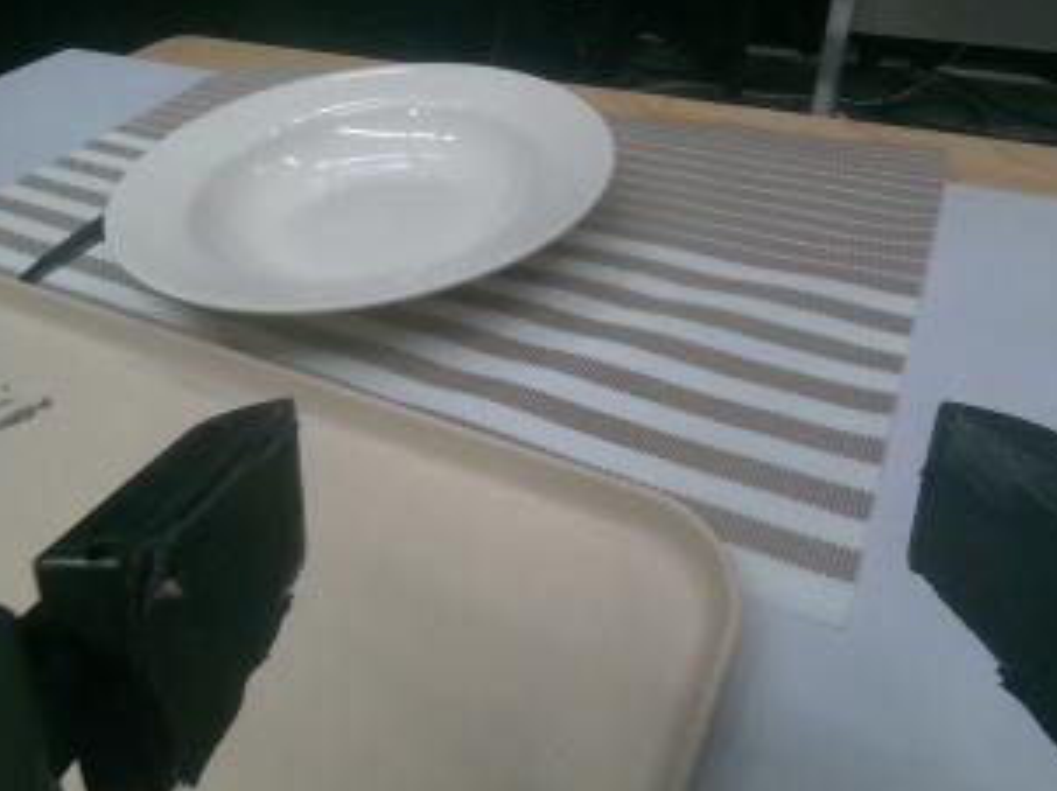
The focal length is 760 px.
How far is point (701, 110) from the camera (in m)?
0.47
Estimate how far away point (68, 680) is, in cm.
6.2
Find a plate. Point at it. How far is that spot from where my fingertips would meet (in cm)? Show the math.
Where the fingertips would meet: at (591, 446), depth ≈ 11.2 cm
Plate: at (365, 183), depth ≈ 36.8 cm
Forward = object depth - fingertip depth = 36.8 - 11.2 = 25.6 cm
Right of the fingertips ≈ -8.9 cm
Down from the fingertips ≈ -11.2 cm
Straight-line distance = √(forward² + right² + down²) = √(25.6² + (-8.9)² + (-11.2)²) = 29.3 cm
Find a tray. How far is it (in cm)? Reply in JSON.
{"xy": [488, 680], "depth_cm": 18.9}
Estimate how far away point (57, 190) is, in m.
0.40
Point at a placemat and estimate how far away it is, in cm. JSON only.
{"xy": [677, 351], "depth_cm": 27.4}
